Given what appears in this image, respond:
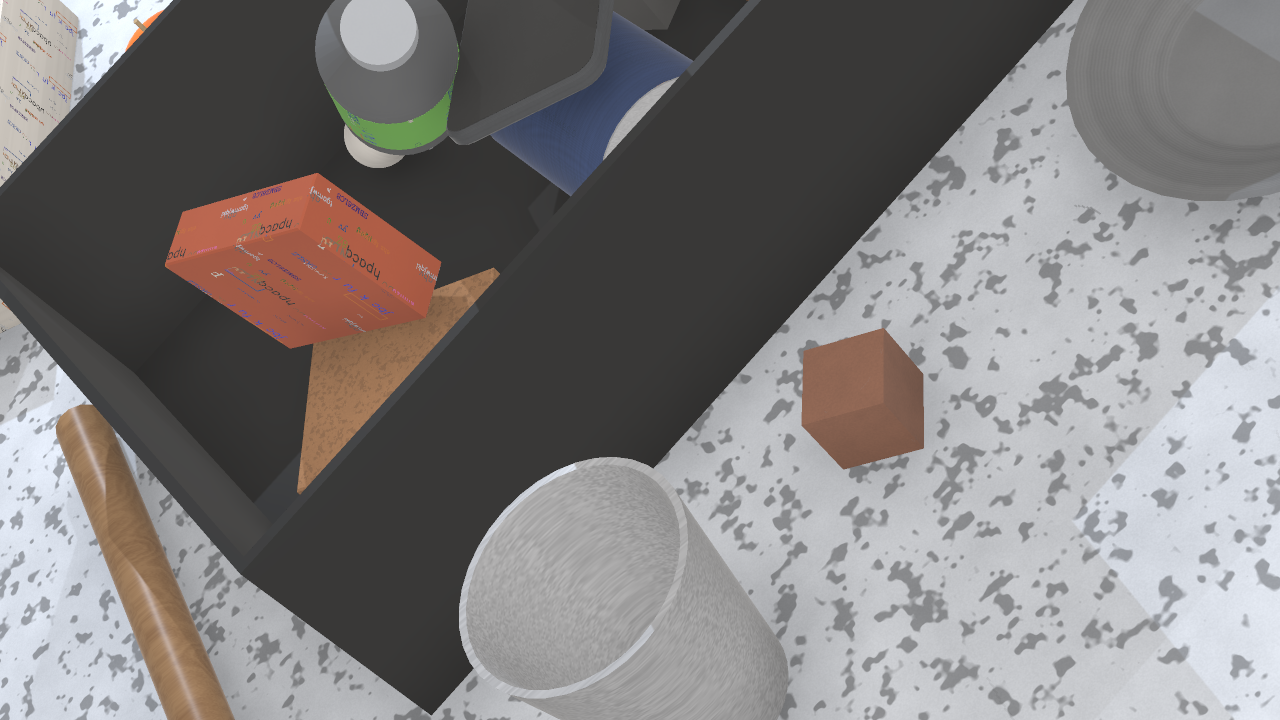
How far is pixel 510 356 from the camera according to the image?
0.948 metres

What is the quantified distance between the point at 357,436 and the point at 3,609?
326mm

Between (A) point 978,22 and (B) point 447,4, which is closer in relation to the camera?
(A) point 978,22

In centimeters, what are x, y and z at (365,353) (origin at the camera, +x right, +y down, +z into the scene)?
(-11.6, -0.3, 109.1)

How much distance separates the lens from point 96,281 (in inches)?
46.66

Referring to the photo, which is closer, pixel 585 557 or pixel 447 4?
pixel 585 557

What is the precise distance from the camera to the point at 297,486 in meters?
1.114

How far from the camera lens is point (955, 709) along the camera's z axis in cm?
88.0

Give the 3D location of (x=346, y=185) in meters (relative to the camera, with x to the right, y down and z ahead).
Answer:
(-0.137, -0.081, 1.209)

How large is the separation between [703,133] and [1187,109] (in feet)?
0.592

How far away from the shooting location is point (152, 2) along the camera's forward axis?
1.389 m

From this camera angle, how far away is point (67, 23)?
1.407m

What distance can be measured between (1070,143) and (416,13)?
10.41 inches

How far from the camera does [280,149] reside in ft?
3.965

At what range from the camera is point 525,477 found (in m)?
0.979

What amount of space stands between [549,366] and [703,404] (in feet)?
0.262

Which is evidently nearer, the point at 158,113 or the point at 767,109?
the point at 767,109
